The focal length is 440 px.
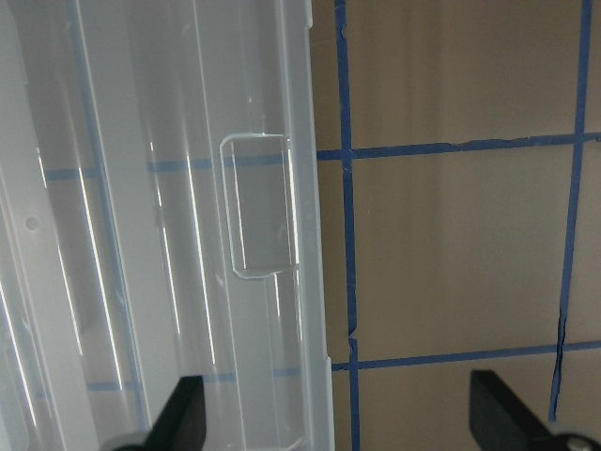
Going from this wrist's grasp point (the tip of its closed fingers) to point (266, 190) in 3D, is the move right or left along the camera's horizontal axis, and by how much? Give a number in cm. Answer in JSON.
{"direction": "left", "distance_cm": 4.8}

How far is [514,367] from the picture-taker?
0.507 meters

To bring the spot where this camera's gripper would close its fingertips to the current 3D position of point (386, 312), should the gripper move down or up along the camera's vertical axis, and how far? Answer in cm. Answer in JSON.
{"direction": "down", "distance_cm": 3.8}

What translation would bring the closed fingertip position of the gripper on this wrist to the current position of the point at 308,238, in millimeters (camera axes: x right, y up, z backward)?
(-8, 50, -116)

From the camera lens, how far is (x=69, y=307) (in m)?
0.457

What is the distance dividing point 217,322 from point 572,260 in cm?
39.3

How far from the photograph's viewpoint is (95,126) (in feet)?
1.364

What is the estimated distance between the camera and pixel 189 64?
1.336ft

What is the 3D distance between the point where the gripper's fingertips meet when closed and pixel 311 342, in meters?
0.158

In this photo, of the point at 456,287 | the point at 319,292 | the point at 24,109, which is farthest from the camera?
the point at 456,287

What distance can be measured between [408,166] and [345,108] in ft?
0.286

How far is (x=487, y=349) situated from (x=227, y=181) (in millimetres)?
346

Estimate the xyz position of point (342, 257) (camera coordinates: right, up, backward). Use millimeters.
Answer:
(42, -34, -462)

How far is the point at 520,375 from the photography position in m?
0.510

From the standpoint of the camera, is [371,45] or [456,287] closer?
[371,45]

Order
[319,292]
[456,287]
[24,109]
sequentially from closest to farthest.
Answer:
[319,292], [24,109], [456,287]

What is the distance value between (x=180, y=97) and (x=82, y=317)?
253 mm

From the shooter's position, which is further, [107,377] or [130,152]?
[107,377]

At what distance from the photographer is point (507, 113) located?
43.3 cm

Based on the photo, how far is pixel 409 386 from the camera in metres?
0.506

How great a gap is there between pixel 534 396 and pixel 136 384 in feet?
1.520

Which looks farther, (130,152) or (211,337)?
(211,337)

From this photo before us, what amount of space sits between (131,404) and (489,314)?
414mm

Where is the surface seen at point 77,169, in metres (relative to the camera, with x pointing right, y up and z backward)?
(-0.219, 0.054, -0.425)

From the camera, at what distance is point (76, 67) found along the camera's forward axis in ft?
1.318

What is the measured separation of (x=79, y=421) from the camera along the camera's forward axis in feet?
1.607

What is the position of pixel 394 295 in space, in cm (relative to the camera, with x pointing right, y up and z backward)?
(10.1, -7.6, -47.6)
